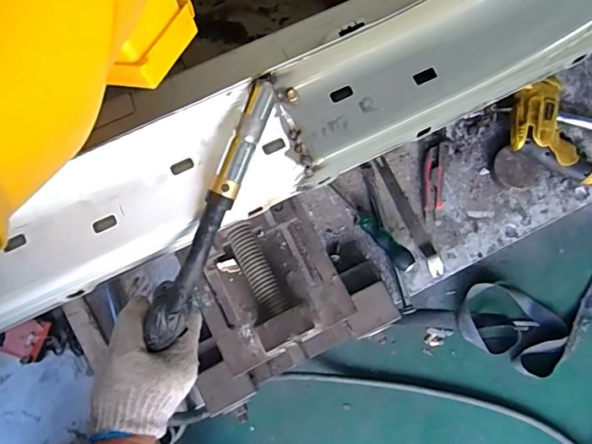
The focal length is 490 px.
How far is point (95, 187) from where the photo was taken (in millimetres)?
413

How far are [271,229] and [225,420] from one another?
877 mm

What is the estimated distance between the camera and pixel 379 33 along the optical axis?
0.41 metres

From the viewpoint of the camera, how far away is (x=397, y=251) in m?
0.81

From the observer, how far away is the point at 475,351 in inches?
51.39

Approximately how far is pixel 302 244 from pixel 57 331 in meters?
0.49

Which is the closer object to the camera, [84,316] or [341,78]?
[341,78]

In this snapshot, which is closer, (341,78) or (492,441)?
(341,78)

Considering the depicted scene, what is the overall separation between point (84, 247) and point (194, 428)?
1034 mm

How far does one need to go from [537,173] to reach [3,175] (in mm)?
860

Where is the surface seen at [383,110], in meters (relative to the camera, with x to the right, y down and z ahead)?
(0.077, -0.098, 0.427)

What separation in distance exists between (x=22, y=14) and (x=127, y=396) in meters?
0.32

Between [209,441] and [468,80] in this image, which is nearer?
[468,80]

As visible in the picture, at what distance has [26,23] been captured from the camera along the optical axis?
223mm

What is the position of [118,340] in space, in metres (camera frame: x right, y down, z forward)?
(-0.161, 0.107, 0.443)

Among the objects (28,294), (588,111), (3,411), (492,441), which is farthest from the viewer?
(492,441)

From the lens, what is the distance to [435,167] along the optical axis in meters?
0.87

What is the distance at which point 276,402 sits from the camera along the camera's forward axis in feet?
4.26

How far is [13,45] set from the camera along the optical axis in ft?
0.72

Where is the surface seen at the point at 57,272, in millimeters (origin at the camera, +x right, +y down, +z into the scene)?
(-197, 41, 403)

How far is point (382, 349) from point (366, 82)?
1.02 meters

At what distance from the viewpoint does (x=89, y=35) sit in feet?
0.83

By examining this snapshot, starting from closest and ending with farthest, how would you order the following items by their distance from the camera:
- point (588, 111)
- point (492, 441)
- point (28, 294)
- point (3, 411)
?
1. point (28, 294)
2. point (3, 411)
3. point (588, 111)
4. point (492, 441)
